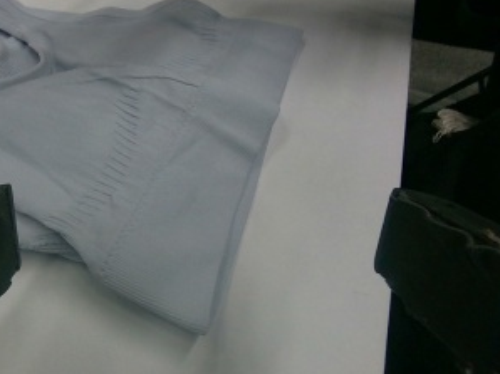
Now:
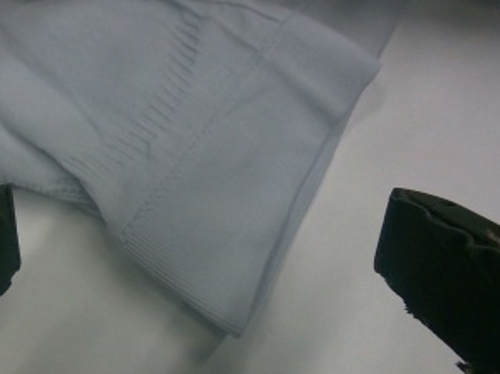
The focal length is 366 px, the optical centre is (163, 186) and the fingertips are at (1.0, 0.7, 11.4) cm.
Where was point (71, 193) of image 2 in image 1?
[53, 246]
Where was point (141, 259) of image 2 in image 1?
[119, 287]
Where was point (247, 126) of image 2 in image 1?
[186, 170]
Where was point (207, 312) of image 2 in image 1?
[177, 320]
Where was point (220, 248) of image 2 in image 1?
[180, 268]
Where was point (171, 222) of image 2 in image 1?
[139, 254]
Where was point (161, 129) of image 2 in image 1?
[119, 183]
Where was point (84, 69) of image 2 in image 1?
[48, 143]
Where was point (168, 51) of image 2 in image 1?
[114, 119]
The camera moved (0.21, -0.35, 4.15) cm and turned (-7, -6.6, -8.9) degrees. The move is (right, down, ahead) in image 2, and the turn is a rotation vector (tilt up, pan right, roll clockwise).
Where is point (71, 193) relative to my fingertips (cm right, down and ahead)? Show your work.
In image 1: (53, 246)
Lens distortion: small
Corrected for the turn = (53, 246) rotated by (7, 6.6, 8.9) degrees = (94, 186)
Shift in x = 94 - 71 = 23 px
Pixels from centre = 94 - 163 = -69 px
Depth = (focal length × move right - pixels from centre × move ahead) / shift = (366 × 0.21 - (-69) × 4.15) / 23 = (76.86 - (-286.35)) / 23 = 363.21 / 23 = 15.8 cm
Right of the camera = (x - centre x) × depth / focal length = (71 - 163) × 15.8 / 366 = -4.0 cm
Down from the camera = (y - centre y) × depth / focal length = (193 - 186) × 15.8 / 366 = 0.3 cm
From the fingertips = (right, down, depth) - fingertips = (-4.0, 0.3, 15.8) - (1.0, 0.7, 11.4) = (-5.0, -0.4, 4.4) cm
Would closing now pinch that exact spot? no
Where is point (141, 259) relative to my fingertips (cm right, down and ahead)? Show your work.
In image 1: (119, 287)
Lens distortion: small
Corrected for the turn = (119, 287) rotated by (7, 6.6, 8.9) degrees = (151, 235)
Shift in y = 235 - 259 = -24 px
Pixels from centre = 235 - 186 = 49 px
Depth = (focal length × move down - pixels from centre × move ahead) / shift = (366 × (-0.35) - 49 × 4.15) / (-24) = (-128.1 - 203.35) / (-24) = -331.45 / (-24) = 13.8 cm
Right of the camera = (x - centre x) × depth / focal length = (141 - 163) × 13.8 / 366 = -0.8 cm
Down from the camera = (y - centre y) × depth / focal length = (259 - 186) × 13.8 / 366 = 2.8 cm
From the fingertips = (right, down, depth) - fingertips = (-0.8, 2.8, 13.8) - (1.0, 0.7, 11.4) = (-1.8, 2.1, 2.4) cm
Would closing now pinch that exact spot? no
